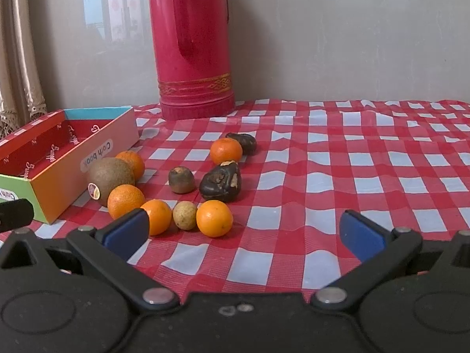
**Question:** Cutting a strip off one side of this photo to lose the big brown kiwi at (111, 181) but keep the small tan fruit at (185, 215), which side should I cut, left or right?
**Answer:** left

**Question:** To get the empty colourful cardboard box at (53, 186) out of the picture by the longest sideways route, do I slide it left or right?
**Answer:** right

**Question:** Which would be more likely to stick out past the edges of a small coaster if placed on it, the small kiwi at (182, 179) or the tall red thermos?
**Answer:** the tall red thermos

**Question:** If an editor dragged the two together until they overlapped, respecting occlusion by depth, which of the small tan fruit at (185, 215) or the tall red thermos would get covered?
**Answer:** the tall red thermos

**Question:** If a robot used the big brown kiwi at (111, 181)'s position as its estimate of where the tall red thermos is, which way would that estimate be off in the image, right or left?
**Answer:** left

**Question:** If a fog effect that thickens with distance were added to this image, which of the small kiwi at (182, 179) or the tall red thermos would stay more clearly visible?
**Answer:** the small kiwi

